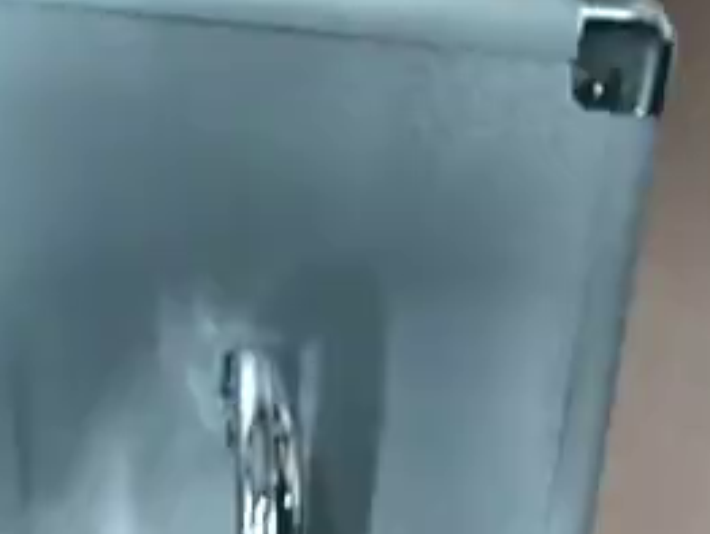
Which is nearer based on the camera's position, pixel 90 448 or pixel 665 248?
pixel 90 448

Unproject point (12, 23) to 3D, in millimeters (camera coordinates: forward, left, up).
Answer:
(165, 53, 38)

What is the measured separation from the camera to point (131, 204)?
174mm

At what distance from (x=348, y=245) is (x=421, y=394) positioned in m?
0.030

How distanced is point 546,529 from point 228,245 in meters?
0.081

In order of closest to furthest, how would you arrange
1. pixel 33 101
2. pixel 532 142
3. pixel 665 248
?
pixel 33 101 < pixel 532 142 < pixel 665 248

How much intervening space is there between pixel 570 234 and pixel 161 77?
76 millimetres

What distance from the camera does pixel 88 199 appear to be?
0.564 ft

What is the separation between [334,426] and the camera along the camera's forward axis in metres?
0.186

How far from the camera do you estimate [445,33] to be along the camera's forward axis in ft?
0.596

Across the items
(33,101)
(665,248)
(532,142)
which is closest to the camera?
(33,101)

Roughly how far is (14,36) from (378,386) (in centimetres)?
8.4

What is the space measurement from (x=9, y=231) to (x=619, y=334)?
110 millimetres

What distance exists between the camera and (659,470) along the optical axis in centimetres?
40.0

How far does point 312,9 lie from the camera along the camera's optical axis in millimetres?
175

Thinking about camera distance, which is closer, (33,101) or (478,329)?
(33,101)

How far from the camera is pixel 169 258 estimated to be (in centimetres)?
17.6

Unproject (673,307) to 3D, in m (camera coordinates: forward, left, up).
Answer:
(0.392, -0.113, -0.016)

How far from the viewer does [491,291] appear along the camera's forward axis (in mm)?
190

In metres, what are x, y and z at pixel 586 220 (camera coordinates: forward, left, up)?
(0.193, -0.040, 0.007)

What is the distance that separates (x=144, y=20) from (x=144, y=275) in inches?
1.59

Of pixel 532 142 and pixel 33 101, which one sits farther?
pixel 532 142

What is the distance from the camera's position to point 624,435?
39.4 cm
